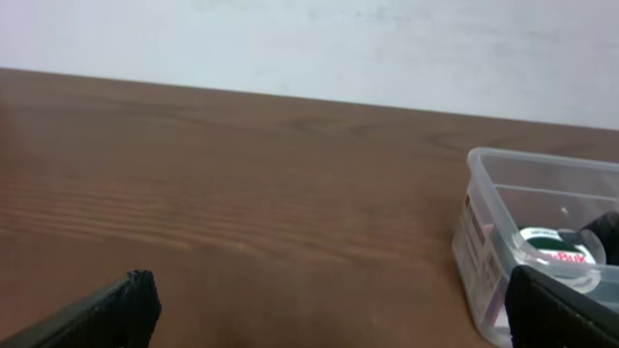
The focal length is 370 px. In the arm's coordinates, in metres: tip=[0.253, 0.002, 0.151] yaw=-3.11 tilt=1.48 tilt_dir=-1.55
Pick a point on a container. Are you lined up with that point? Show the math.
Container: pixel (481, 234)
Spot straight below the gripper: below the picture
Offset right in the picture ~ 0.130 m
Offset up in the picture ~ 0.138 m
Picture right, in the arm's axes = (cos(yaw), sin(yaw)) = (cos(-3.11), sin(-3.11)) = (-1.000, -0.032)
Picture up, in the arm's axes = (-sin(yaw), cos(yaw)) = (0.032, -1.000)
Move = offset right * picture right + offset up * picture up = 0.130 * (-1.000, -0.032) + 0.138 * (0.032, -1.000) = (-0.126, -0.142) m
Goal = tip + move = (0.253, 0.002) + (-0.126, -0.142) = (0.127, -0.140) m
Length of the move = sqrt((-0.126)**2 + (-0.142)**2) = 0.190 m
Lined up (within 0.02 m)? 0.190 >= 0.02, so no
